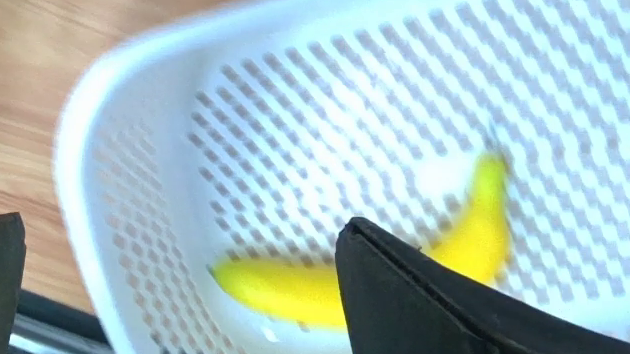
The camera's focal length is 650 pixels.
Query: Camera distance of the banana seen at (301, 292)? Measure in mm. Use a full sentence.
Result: Seen from the camera, the banana seen at (301, 292) lies at a depth of 360 millimeters.
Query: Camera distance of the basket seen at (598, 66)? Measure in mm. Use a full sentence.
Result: Seen from the camera, the basket seen at (598, 66) lies at a depth of 339 millimeters.
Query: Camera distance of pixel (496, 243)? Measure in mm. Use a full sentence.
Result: Seen from the camera, pixel (496, 243) lies at a depth of 350 millimeters.
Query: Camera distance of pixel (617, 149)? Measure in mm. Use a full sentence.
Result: Seen from the camera, pixel (617, 149) lies at a depth of 354 millimeters.
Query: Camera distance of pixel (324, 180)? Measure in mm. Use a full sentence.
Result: Seen from the camera, pixel (324, 180) lies at a depth of 368 millimeters.
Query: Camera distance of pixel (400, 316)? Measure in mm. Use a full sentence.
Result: Seen from the camera, pixel (400, 316) lies at a depth of 110 millimeters.
